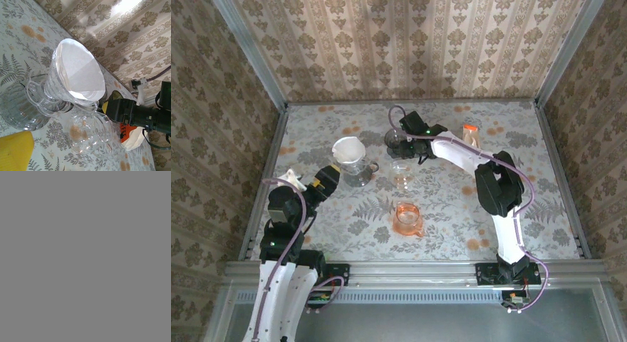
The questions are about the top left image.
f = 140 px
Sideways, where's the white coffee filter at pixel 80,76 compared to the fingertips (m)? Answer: left: 0.037
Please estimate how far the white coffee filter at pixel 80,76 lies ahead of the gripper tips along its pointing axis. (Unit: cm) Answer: 17.4
